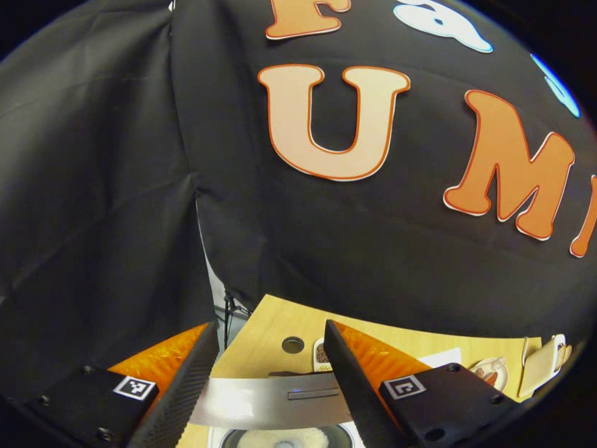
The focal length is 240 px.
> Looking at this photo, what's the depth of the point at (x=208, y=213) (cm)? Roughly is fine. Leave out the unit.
74
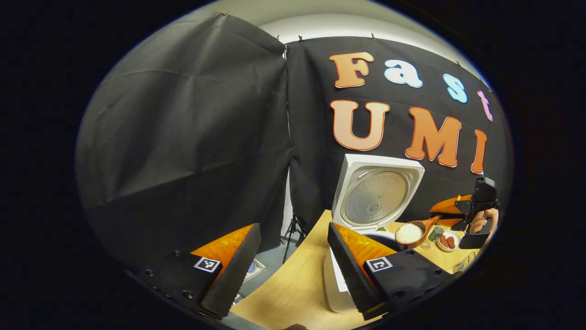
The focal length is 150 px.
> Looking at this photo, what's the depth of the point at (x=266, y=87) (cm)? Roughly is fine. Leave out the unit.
69
